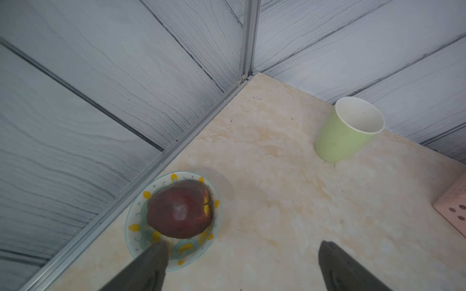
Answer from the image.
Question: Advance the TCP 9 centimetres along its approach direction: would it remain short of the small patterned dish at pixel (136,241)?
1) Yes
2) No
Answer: 2)

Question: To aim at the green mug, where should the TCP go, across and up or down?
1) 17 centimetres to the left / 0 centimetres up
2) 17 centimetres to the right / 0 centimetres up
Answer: 2)

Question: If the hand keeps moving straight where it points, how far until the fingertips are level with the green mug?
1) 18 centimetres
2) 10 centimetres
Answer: 1)

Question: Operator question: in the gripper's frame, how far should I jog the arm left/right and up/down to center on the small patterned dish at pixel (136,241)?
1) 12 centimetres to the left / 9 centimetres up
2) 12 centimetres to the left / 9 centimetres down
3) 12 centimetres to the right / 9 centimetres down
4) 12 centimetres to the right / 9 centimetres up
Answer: 2)

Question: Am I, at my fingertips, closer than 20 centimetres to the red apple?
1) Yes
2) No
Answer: 1)

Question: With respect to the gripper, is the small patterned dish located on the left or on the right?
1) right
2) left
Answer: 2)

